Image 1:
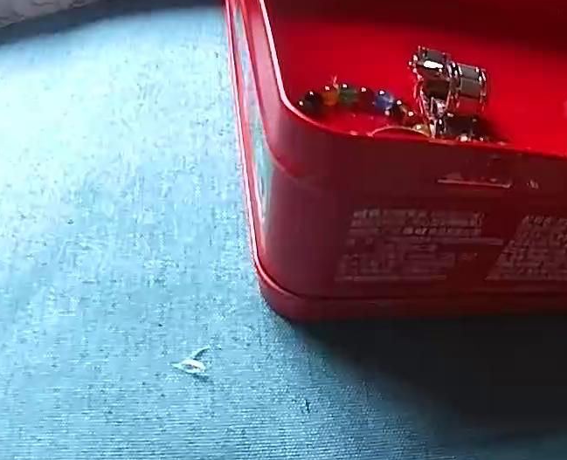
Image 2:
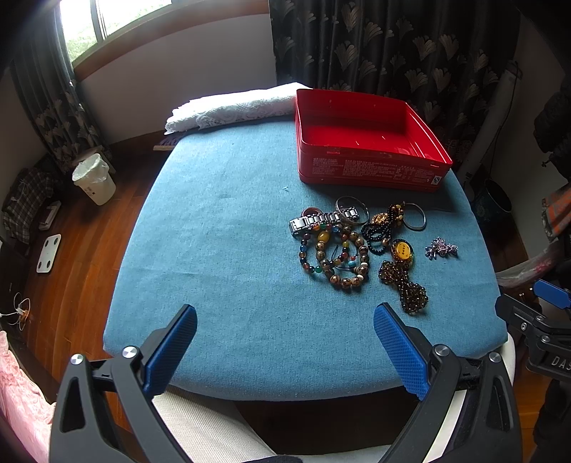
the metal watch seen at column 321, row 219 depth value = 11 in.
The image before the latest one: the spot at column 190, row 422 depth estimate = 5 in.
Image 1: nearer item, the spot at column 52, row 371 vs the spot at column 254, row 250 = The spot at column 52, row 371.
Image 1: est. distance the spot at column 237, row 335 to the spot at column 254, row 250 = 1 in.
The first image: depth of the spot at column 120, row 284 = 6 in.
